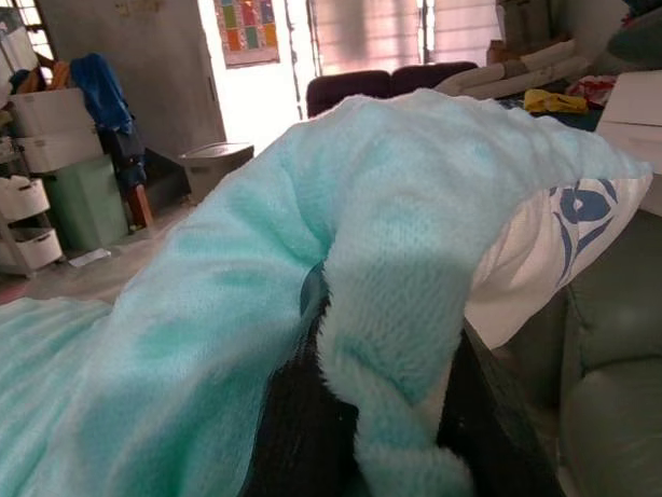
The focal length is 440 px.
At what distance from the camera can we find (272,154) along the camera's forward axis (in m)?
0.126

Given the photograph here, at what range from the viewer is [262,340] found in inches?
3.54

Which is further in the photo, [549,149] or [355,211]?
[549,149]

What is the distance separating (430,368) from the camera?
6.1 cm

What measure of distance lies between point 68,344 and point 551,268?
16.6cm

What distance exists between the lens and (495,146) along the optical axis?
109 mm

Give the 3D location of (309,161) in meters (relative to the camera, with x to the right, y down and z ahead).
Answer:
(-0.005, -0.022, 0.108)

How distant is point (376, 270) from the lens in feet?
0.205

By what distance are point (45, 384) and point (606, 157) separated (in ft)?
0.728

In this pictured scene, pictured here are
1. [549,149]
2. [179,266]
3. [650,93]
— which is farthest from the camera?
[650,93]

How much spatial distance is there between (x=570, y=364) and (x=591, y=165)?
76.5 centimetres

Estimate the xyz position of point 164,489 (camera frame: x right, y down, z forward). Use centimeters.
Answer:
(-2.7, 3.9, 7.1)

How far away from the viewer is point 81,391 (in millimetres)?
85

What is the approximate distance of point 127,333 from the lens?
0.091 meters

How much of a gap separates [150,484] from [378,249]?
53 millimetres

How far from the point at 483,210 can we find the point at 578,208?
0.099 metres

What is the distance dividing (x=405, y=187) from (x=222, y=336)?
0.046m

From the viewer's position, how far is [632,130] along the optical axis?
89.5cm

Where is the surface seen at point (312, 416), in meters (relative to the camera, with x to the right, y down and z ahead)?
(-0.003, 0.022, 0.058)

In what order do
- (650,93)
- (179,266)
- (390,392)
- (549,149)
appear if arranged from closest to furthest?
(390,392), (179,266), (549,149), (650,93)

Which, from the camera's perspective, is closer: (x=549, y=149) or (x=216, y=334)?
(x=216, y=334)

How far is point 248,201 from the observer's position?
4.62 inches
